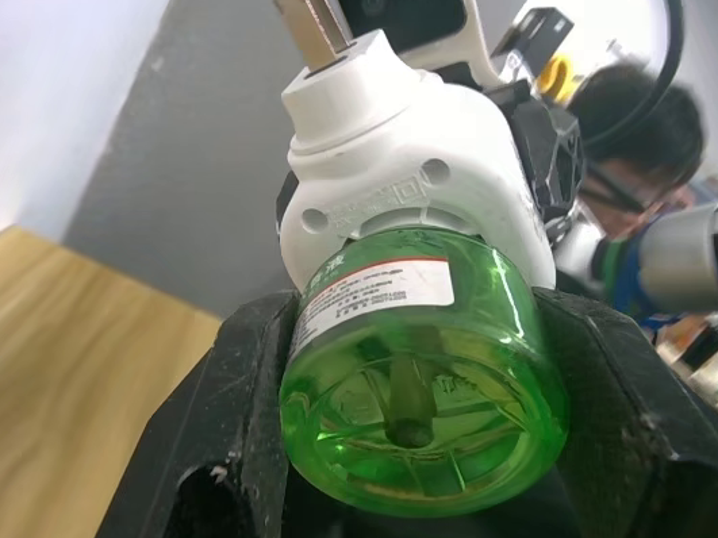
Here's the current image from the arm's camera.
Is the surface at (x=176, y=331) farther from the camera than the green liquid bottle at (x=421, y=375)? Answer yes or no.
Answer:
yes
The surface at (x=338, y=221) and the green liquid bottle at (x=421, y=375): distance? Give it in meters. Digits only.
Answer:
0.042
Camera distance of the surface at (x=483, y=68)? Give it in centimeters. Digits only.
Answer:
18.3
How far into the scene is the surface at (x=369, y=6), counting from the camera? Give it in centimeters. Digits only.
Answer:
16.5
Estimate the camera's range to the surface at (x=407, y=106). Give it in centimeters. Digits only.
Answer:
10.0
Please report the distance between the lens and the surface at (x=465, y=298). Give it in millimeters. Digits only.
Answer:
76
